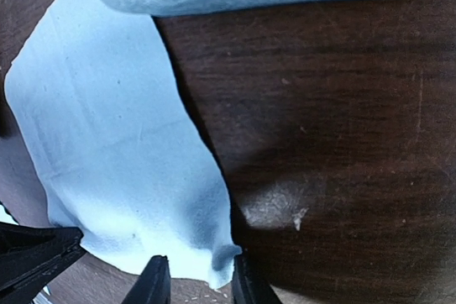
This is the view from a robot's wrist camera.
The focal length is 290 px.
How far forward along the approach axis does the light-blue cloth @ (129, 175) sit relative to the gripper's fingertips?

~2.8 centimetres

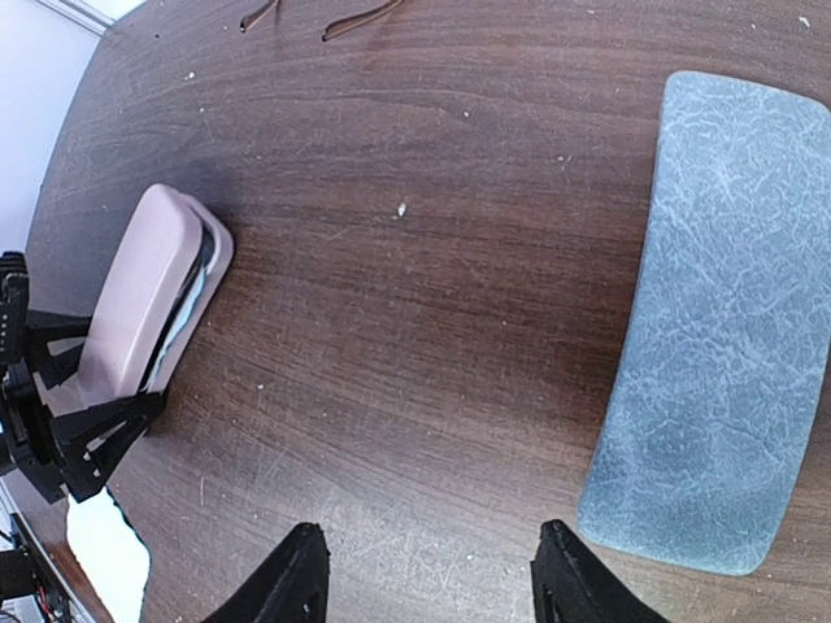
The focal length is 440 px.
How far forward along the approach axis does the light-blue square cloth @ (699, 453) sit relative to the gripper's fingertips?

~1.7 centimetres

